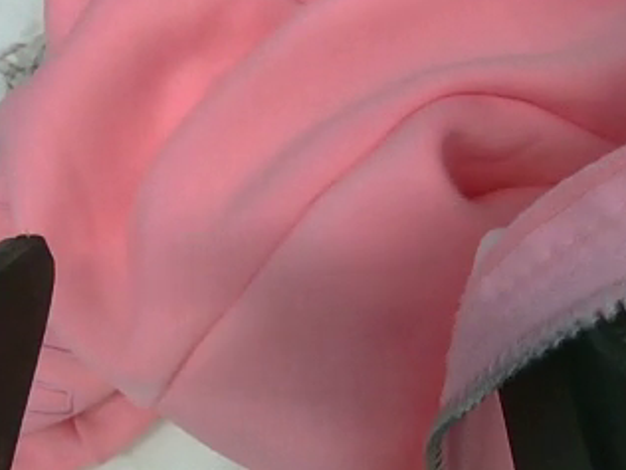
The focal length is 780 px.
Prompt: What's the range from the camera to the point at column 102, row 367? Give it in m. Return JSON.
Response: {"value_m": 0.247}

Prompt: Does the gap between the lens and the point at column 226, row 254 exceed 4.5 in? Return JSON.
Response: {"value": true}

